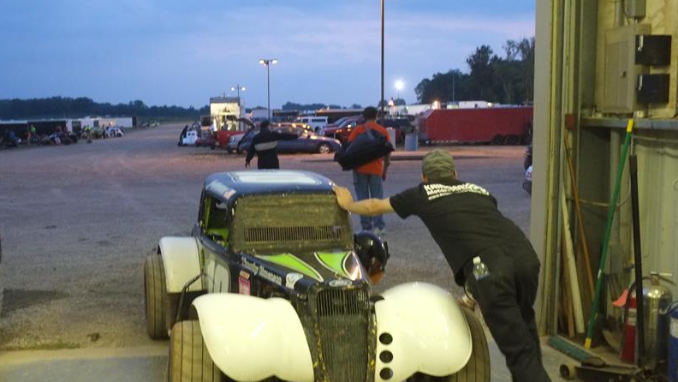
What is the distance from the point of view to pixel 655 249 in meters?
6.59

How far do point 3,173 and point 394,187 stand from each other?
13.7 metres

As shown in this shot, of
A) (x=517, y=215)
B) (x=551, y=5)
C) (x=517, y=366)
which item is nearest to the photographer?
(x=517, y=366)

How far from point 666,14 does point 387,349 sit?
12.3ft

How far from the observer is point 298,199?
5.94 meters

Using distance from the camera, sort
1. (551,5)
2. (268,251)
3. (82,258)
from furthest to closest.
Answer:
(82,258) > (551,5) > (268,251)

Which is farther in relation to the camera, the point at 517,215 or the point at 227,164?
the point at 227,164

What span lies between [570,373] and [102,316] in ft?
14.5

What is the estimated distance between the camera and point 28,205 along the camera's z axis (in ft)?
52.6

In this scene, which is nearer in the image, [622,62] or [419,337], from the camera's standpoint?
[419,337]

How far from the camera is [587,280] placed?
7173mm

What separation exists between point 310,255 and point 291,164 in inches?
830

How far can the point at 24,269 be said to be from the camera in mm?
9797

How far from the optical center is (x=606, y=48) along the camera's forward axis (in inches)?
268

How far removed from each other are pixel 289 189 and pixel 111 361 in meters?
2.04

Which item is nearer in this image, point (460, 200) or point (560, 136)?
point (460, 200)

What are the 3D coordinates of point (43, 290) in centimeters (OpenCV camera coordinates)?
(-335, 113, 866)

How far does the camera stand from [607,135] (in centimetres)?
713

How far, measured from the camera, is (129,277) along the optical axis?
9.32m

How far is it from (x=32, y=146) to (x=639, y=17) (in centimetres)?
4462

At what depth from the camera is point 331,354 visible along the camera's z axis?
14.3 feet

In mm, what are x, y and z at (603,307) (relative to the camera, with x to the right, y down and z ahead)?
(2330, 1024, 7052)

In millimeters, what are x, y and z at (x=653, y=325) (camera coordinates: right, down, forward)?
(2330, 996, 5960)
